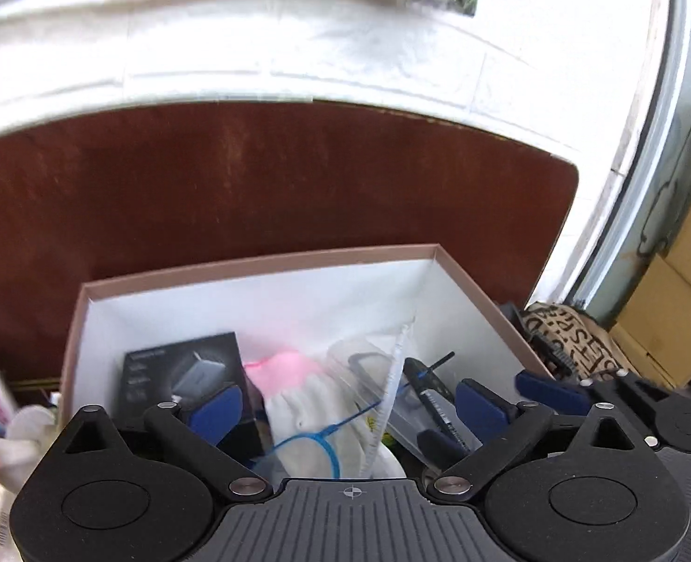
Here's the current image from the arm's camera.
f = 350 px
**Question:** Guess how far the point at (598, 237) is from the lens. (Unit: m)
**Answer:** It's roughly 0.546m from the lens.

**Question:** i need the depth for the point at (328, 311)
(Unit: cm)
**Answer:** I'd say 30.7cm.

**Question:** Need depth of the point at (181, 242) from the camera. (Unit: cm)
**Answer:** That's 22.7cm.

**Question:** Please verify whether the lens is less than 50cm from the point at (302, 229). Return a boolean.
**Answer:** true

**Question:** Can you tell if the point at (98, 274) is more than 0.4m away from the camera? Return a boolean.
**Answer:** false

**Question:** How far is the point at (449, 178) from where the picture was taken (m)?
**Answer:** Maybe 0.287m.

